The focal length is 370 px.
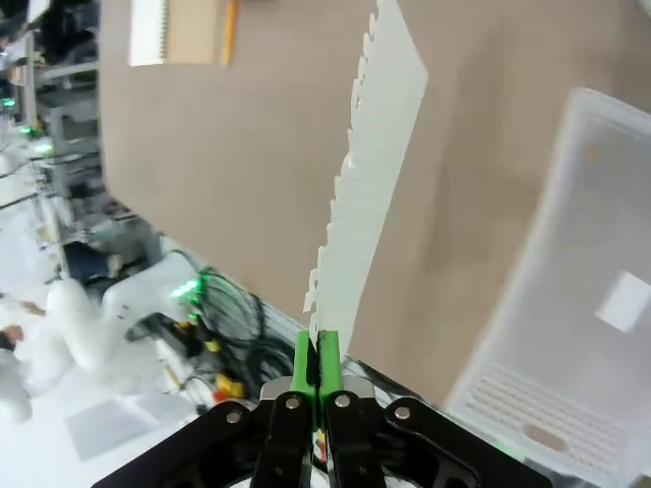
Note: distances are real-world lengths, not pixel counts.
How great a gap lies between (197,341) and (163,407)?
0.23m

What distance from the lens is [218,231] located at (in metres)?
0.57

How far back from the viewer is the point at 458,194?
12.31 inches

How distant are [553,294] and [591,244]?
58 millimetres

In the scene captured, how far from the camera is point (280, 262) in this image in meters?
0.50

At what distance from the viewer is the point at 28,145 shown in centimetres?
178.3

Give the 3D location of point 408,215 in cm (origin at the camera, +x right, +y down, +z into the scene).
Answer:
(8.0, -3.7, 35.3)

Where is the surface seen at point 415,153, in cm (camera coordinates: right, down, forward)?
(8.2, -9.1, 32.4)

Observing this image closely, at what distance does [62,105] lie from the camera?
1754 millimetres

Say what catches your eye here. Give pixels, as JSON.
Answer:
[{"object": "paper", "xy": [371, 153]}]

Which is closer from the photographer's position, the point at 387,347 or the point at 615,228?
the point at 615,228

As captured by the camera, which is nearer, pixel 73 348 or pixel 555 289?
pixel 555 289

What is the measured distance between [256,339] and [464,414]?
637 millimetres

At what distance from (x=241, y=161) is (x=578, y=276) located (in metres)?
0.42

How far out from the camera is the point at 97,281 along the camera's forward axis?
2604 millimetres

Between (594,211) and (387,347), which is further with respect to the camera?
(387,347)

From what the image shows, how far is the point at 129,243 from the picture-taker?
3102 mm

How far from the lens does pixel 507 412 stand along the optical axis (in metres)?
0.30
